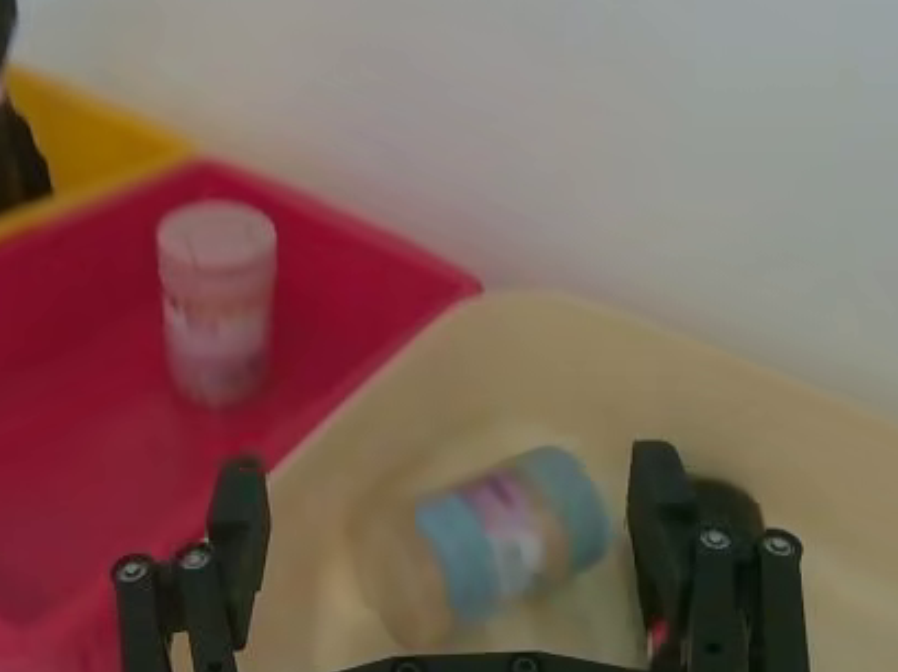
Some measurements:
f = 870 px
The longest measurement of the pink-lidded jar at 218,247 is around 9 cm.
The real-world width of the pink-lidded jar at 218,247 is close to 4 cm.
